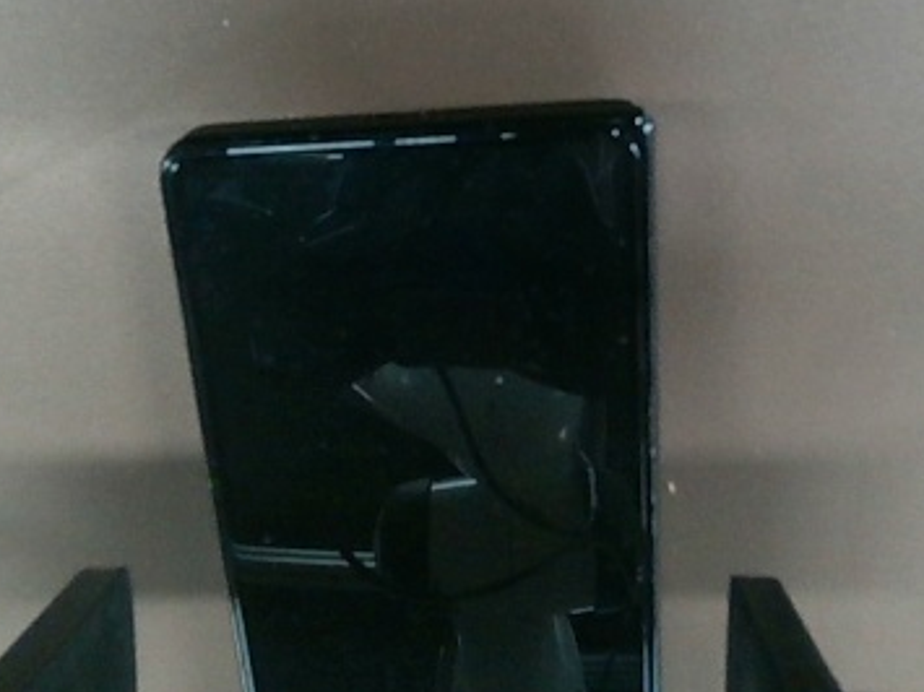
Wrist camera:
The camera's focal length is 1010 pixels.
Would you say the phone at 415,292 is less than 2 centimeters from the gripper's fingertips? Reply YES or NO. NO
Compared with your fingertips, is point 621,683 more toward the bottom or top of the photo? bottom
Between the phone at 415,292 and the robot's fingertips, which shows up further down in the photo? the robot's fingertips
